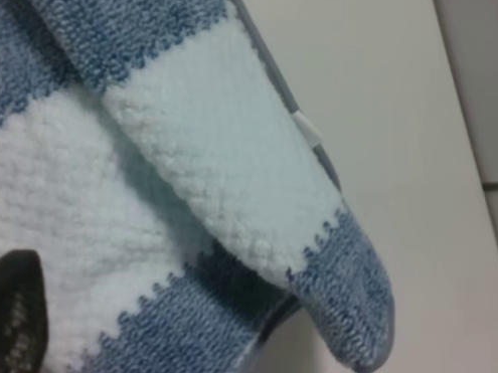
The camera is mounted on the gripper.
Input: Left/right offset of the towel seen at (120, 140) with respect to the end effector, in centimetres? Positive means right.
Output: -5.2
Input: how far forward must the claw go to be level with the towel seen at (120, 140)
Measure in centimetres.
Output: 11.1
